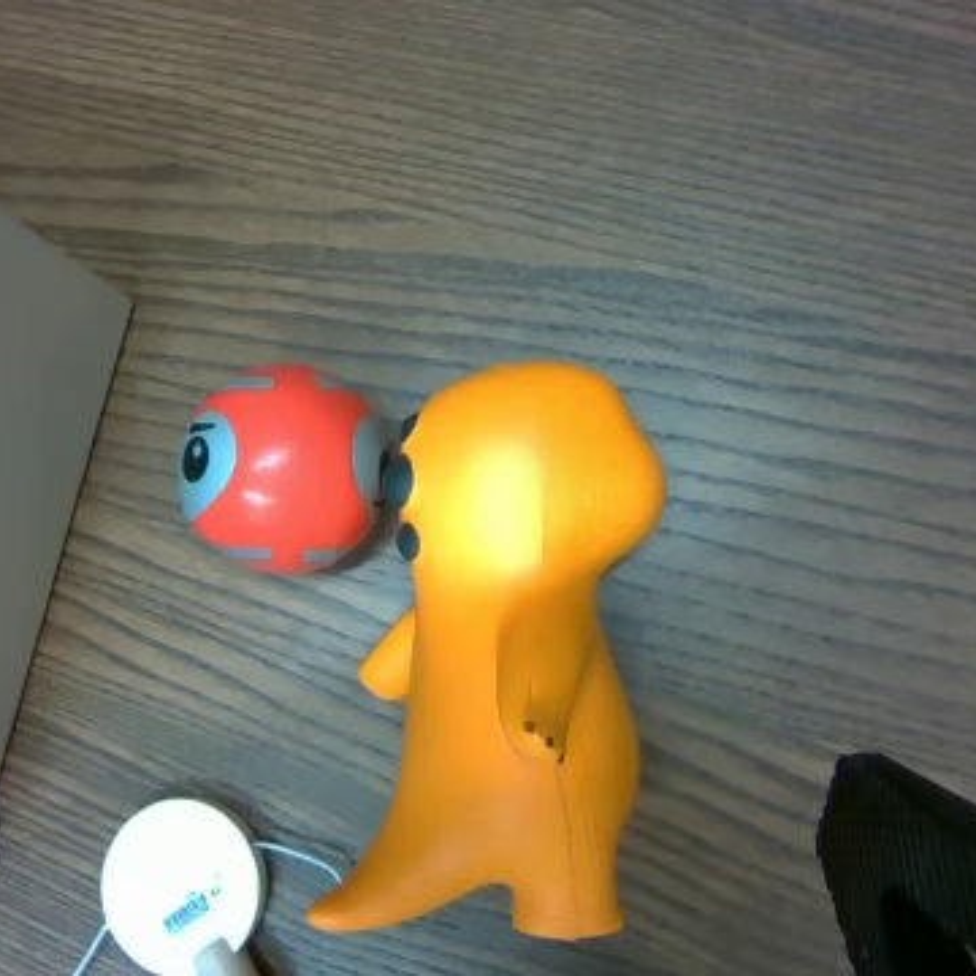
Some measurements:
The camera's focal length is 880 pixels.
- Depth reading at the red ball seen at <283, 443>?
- 8.9 inches
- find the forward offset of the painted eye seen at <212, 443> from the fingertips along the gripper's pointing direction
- 5.5 inches
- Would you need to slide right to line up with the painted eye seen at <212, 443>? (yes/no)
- no
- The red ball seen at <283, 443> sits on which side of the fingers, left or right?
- left
